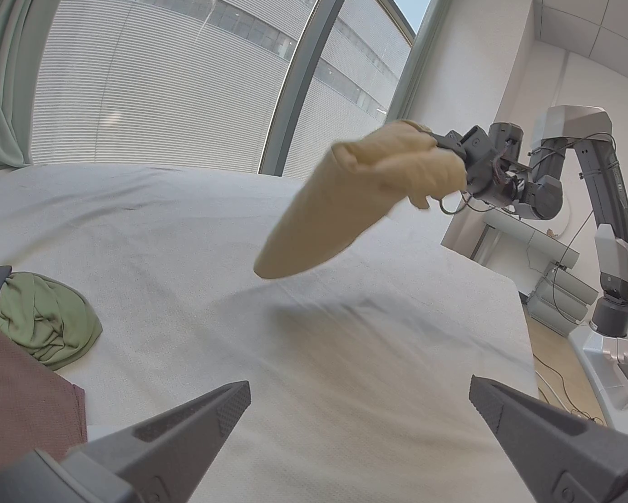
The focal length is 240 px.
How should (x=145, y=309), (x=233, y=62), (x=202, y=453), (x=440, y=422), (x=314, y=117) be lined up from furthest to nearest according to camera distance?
(x=314, y=117) → (x=233, y=62) → (x=145, y=309) → (x=440, y=422) → (x=202, y=453)

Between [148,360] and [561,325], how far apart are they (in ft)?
9.353

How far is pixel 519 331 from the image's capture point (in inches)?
17.56

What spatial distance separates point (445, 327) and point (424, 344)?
9.5cm

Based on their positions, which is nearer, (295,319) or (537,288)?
(295,319)

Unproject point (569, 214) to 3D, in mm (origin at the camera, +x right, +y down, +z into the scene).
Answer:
(2589, -440, 1540)

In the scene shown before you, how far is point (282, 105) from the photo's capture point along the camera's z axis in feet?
4.455

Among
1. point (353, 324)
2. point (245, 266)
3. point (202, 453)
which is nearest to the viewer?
point (202, 453)

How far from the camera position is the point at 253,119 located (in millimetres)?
1331

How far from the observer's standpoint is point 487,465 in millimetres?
146

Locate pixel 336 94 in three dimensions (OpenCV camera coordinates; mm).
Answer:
(123, -1125, 1517)

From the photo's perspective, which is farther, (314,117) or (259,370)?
(314,117)

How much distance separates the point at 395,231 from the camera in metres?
0.991

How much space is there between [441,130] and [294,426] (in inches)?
87.90

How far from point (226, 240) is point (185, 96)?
3.418 feet

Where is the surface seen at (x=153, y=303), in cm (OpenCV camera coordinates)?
(-20.1, 6.0, 26.5)

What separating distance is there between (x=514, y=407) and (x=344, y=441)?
18.0 centimetres

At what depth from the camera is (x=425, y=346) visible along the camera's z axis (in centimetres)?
32.6

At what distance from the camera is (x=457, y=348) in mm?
335

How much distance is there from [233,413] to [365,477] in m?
0.154

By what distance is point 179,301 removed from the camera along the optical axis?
0.281m

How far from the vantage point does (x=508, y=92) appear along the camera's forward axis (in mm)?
1430

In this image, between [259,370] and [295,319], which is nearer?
[259,370]
